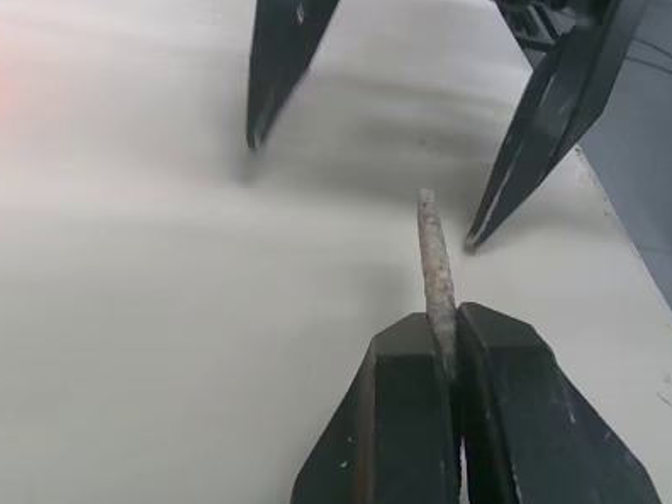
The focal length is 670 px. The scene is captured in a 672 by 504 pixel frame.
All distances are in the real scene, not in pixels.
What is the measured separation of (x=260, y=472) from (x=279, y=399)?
1.4 centimetres

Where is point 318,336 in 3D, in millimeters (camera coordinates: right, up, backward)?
(-3, -15, -122)

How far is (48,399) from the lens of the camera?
104 millimetres

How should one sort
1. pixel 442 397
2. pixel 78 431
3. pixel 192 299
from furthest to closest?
pixel 192 299 → pixel 78 431 → pixel 442 397

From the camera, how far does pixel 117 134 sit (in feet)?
0.539

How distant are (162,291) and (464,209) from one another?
0.248 ft

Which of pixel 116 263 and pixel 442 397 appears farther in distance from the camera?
pixel 116 263

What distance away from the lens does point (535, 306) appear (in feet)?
0.455

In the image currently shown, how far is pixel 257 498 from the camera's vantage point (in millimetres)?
96

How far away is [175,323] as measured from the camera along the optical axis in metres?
0.120

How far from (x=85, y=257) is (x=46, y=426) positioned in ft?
0.128

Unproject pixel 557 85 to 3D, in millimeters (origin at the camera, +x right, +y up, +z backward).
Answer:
(49, 37, -147)

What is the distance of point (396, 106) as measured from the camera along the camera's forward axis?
7.96 inches

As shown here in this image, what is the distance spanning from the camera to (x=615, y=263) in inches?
6.07

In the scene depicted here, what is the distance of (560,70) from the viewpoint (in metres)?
0.147

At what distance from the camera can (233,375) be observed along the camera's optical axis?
0.368ft

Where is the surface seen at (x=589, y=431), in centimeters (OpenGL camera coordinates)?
(2.7, -1.9, -6.9)

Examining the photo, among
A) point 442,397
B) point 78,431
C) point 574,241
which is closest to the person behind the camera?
point 442,397

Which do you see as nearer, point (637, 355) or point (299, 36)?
point (637, 355)

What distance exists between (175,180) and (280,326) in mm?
49

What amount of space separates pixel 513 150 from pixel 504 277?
1.12 inches

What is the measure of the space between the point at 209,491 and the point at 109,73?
131 mm
